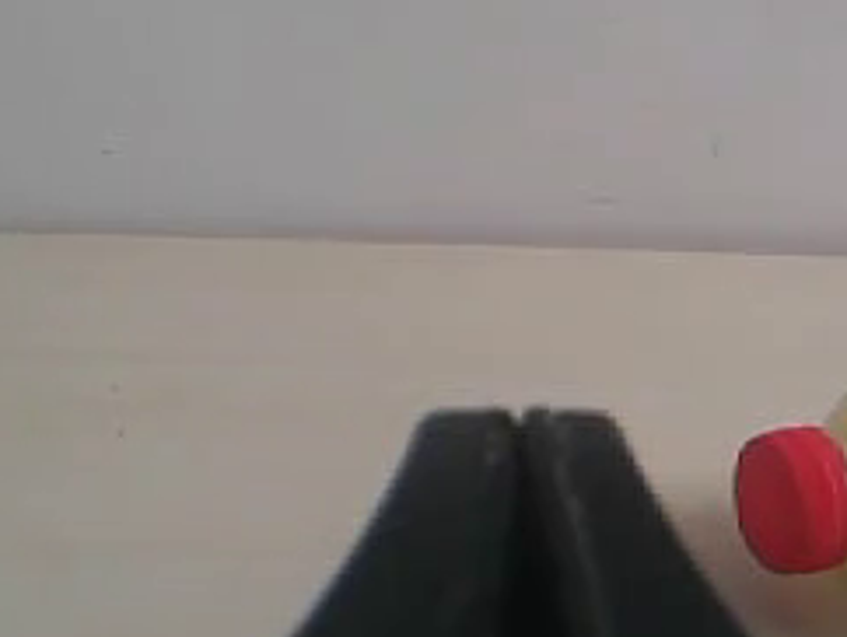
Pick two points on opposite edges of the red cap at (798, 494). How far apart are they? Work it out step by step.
Actual size ≈ 4.0 cm
Endpoints: (798, 428), (798, 572)
Apparent size = 572 - 428 = 144 px
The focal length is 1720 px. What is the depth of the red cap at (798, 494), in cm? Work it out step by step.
Depth = focal length · actual size / apparent size = 1720 · 4.0 / 144 = 47.8 cm
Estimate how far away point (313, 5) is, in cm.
68.7
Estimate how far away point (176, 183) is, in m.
0.704
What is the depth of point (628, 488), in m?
0.102
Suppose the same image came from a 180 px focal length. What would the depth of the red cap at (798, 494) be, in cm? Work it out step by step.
Depth = focal length · actual size / apparent size = 180 · 4.0 / 144 = 5.0 cm
